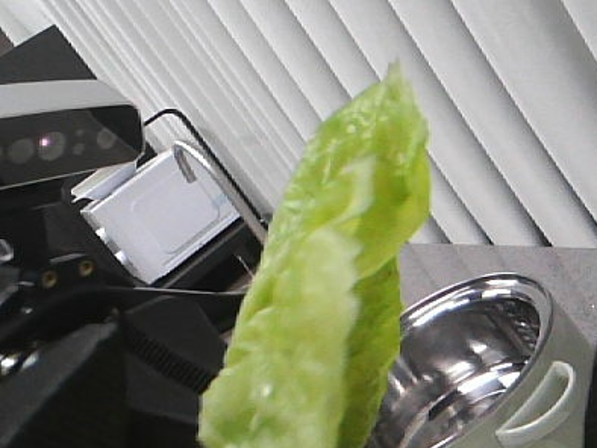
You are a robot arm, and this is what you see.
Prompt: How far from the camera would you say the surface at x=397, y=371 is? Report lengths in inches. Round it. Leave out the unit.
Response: 29

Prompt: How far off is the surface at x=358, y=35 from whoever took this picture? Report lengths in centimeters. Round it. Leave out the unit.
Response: 96

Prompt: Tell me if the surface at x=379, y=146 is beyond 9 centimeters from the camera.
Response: yes

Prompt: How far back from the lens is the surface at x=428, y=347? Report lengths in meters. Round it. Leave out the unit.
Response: 0.72

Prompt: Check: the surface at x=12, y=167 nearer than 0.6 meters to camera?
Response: yes

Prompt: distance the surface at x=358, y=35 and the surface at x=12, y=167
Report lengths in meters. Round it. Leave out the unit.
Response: 0.78

